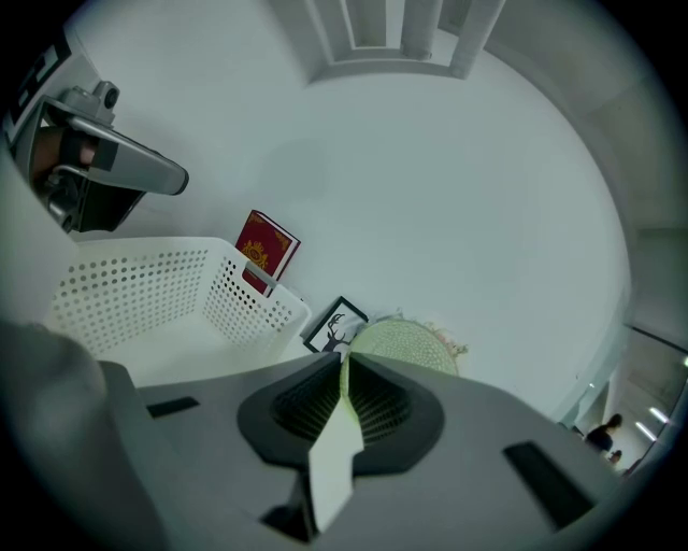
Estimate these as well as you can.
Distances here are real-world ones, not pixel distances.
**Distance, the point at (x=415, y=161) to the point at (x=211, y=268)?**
About 623 mm

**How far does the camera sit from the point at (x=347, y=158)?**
About 460 mm

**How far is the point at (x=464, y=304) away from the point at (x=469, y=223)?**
About 258 mm

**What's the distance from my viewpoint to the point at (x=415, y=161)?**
About 427 mm

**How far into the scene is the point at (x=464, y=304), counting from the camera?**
About 454 mm

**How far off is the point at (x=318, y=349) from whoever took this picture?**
About 492 mm

